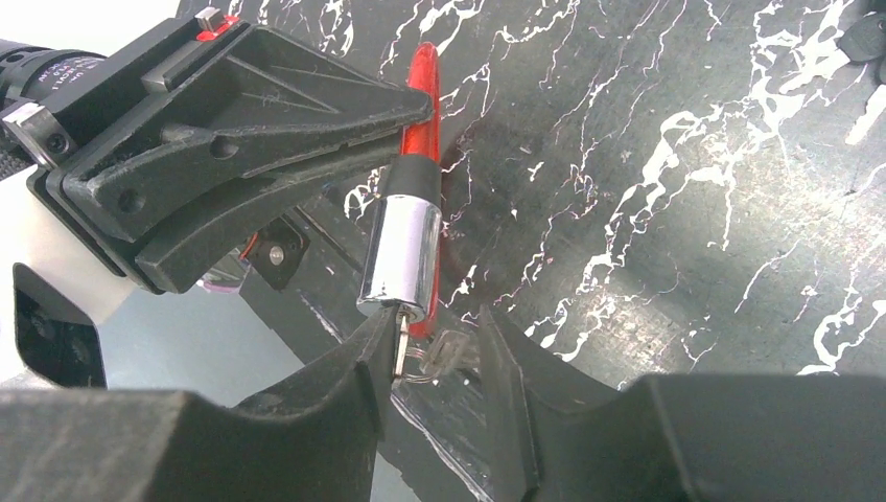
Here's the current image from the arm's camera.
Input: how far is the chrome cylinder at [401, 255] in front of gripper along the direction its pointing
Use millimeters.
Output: 14 mm
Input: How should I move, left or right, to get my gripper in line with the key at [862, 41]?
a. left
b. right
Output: b
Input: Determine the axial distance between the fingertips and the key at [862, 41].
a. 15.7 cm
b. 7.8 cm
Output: a
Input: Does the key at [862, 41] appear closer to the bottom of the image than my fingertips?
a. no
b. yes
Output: a
